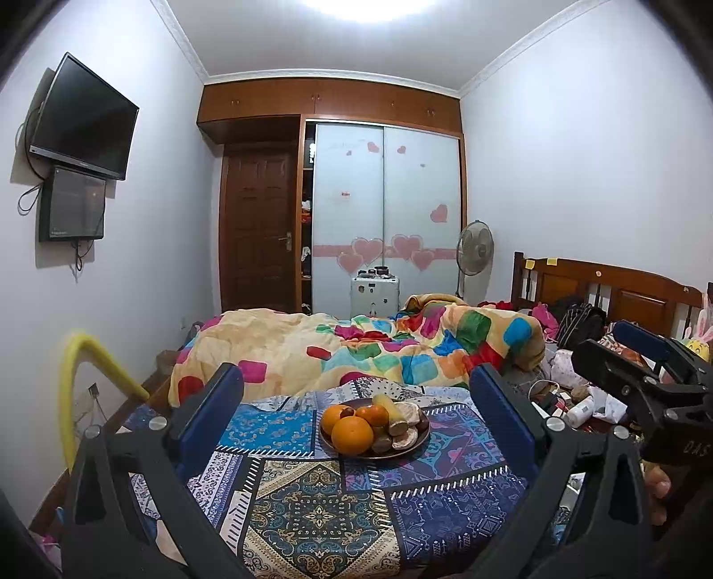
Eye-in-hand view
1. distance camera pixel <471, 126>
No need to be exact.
2.1 m
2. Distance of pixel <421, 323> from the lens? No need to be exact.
1.3 m
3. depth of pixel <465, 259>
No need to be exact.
1.9 m
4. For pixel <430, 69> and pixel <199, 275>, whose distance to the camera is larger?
Pixel <199, 275>
